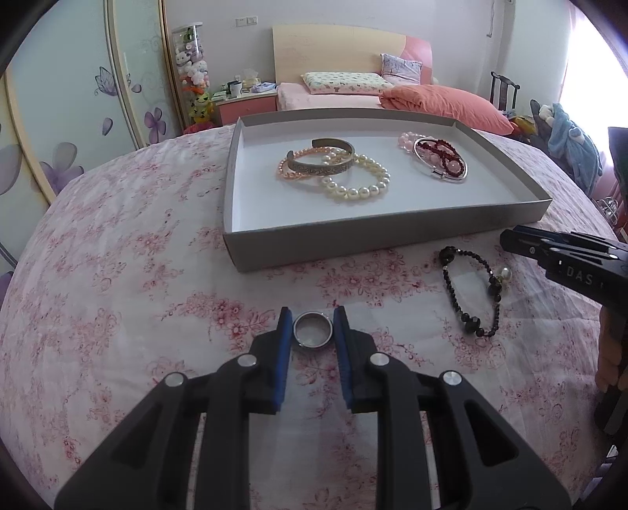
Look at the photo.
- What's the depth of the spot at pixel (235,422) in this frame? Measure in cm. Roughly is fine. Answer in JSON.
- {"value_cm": 5}
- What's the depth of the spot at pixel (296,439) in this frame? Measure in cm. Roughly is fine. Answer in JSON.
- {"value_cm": 9}
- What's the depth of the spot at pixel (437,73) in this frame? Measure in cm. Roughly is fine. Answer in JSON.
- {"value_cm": 172}
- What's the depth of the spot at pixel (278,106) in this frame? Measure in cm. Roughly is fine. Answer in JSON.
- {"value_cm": 151}
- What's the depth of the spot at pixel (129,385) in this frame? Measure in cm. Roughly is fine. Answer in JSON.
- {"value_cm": 10}
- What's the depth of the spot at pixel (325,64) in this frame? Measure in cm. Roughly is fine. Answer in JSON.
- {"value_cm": 155}
